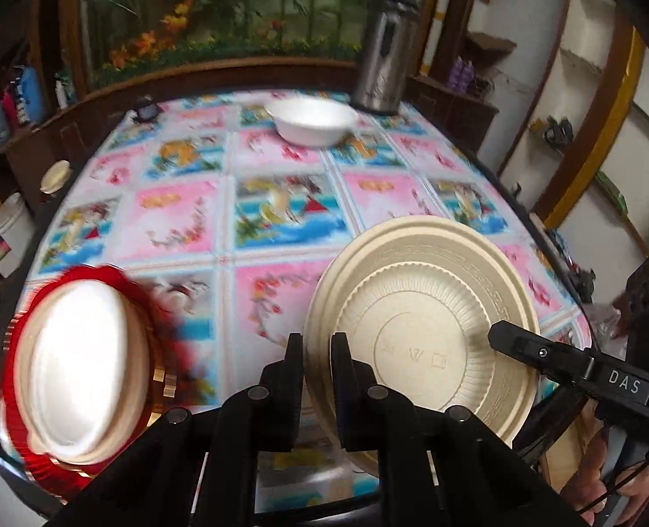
<question>What depth does the camera see the spot at pixel <325, 308> at in cm? Leave out the unit.</question>
<answer>11.9</answer>
<question>Of the spot at pixel <185, 135> and the spot at pixel <234, 377>, which sits deeper in the scene?</question>
<answer>spot at pixel <185, 135></answer>
<question>How much distance separates the camera from the spot at pixel <500, 105> in cm? Leave out the unit.</question>
<answer>119.7</answer>
<question>Give an estimate of the distance between the spot at pixel <500, 105> and the spot at pixel <325, 308>. (in cm) Leave out the unit.</question>
<answer>185.5</answer>
<question>Compare the spot at pixel <514, 426> with the spot at pixel <179, 458>: which one is closer to the camera?</question>
<answer>spot at pixel <179, 458></answer>
<question>The spot at pixel <529, 355>: more than 20 centimeters from the lens or not?</question>
<answer>No</answer>
